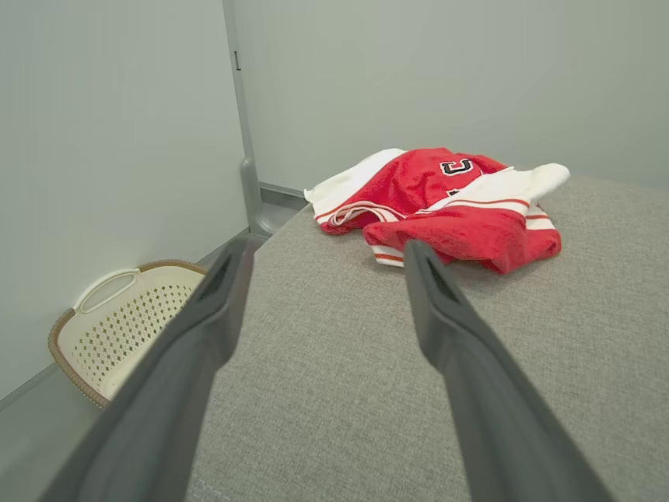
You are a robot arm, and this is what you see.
From where the picture was taken, the basket at (122, 322) is about 645mm away.
The camera is separated from the spot at pixel (480, 349) by 74mm.
The distance between the lens and the spot at pixel (382, 177) is 370mm.
In camera coordinates, the spot at pixel (470, 77) has a depth of 721mm.
The range from the camera to the spot at pixel (141, 79) is 546mm.
